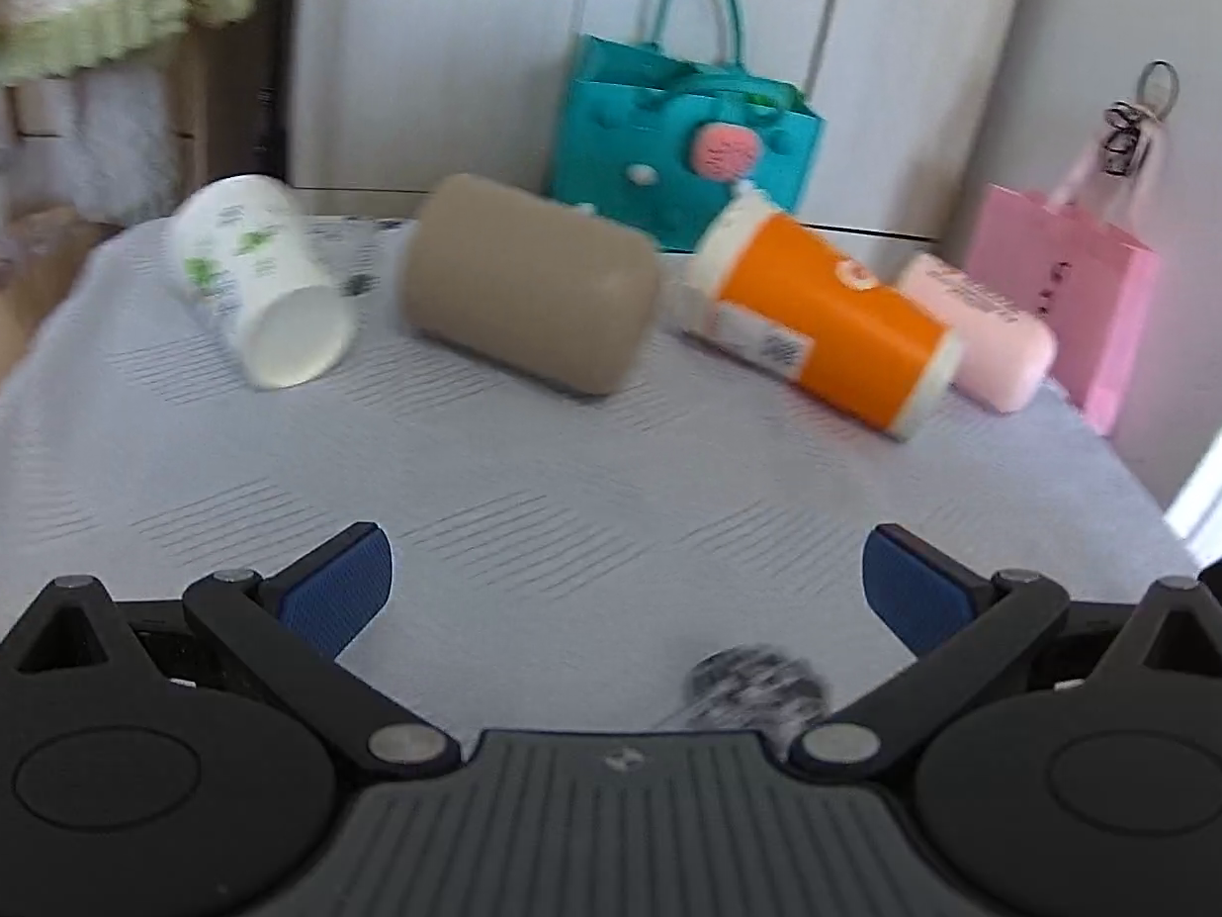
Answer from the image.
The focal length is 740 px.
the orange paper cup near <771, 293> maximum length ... 0.139 m
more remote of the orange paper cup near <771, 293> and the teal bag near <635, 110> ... the teal bag
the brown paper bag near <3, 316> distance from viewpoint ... 0.675 m
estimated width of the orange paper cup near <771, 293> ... 0.068 m
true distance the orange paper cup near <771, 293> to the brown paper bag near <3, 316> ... 0.895 m
